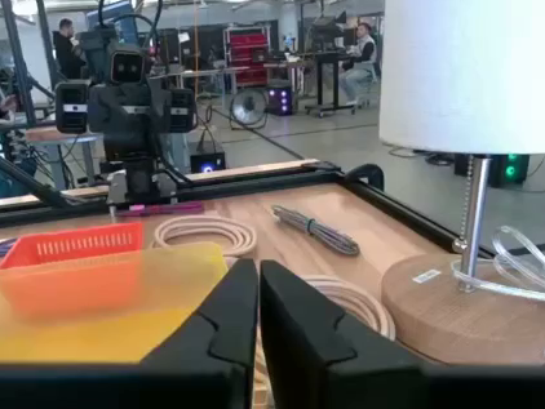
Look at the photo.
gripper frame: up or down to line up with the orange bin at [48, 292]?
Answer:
down
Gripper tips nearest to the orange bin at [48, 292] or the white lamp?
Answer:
the white lamp
